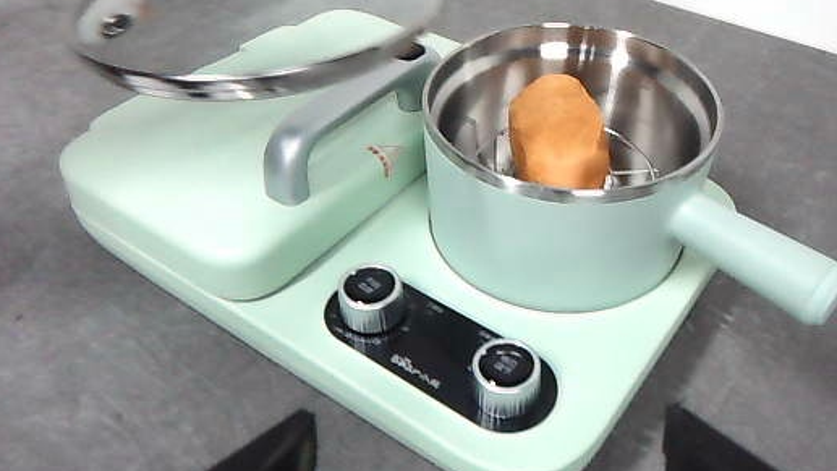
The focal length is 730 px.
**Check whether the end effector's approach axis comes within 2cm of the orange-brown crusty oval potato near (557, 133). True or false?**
False.

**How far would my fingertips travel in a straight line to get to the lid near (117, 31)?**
35.3cm.

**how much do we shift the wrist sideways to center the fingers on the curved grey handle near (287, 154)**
Left by 10.6cm.

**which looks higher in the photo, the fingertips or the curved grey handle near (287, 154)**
The curved grey handle near (287, 154).

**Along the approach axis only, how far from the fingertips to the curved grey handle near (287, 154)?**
27.1cm.

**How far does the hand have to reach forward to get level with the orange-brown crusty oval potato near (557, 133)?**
26.3cm.

